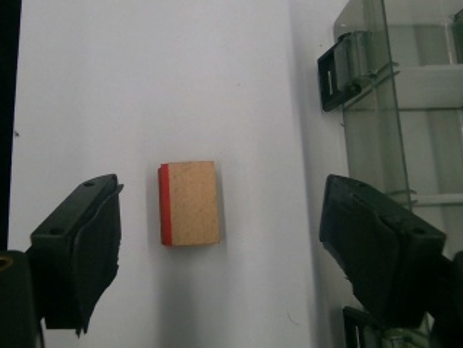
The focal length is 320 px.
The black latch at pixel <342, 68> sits 5.3 in from the camera.
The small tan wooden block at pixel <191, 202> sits 5.3 in from the camera.
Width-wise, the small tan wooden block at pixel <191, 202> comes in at 1.0 in.
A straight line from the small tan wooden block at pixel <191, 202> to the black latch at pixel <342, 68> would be 3.4 in long.
